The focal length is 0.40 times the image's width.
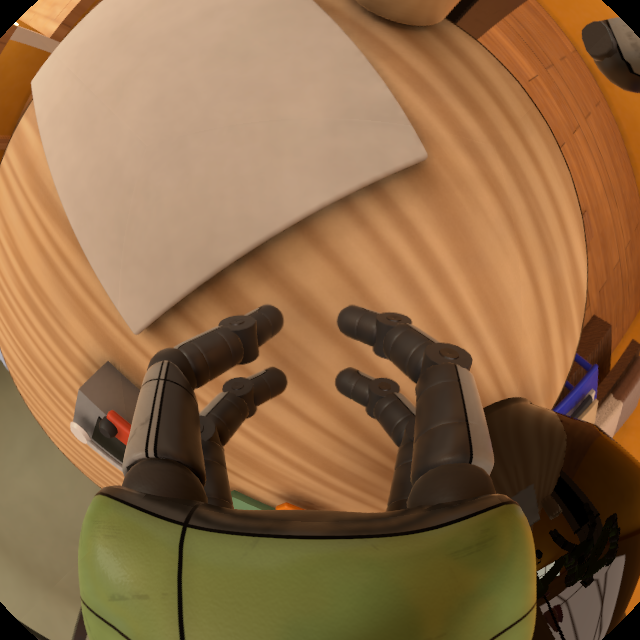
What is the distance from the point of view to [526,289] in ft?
0.602

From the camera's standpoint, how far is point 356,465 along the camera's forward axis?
26.8cm

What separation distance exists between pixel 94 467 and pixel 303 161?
61.9 cm

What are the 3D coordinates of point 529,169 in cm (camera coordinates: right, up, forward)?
(17.8, 12.8, 14.0)

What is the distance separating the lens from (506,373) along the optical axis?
0.221 m

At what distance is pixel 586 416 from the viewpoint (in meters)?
0.615

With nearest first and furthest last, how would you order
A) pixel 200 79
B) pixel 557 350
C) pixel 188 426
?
pixel 188 426
pixel 200 79
pixel 557 350

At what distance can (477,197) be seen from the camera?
0.504ft

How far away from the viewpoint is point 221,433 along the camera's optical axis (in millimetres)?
97

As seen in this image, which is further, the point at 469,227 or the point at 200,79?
the point at 469,227

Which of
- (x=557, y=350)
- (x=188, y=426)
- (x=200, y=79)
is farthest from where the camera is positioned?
(x=557, y=350)

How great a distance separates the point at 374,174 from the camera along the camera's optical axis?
5.34 inches

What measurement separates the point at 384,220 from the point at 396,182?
29 millimetres

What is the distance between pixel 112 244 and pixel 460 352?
22.7cm

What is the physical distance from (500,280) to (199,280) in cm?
23.7

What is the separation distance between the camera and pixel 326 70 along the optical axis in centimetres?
10.6

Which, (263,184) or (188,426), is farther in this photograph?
(263,184)

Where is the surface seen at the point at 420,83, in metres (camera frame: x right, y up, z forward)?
(0.072, 0.170, 0.119)

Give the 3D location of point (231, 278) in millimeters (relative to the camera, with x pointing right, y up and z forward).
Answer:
(-64, 30, 177)

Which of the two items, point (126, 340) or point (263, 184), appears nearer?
point (263, 184)

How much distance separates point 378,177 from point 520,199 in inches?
5.23

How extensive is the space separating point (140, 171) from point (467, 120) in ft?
0.785

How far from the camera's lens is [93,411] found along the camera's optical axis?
0.167 meters
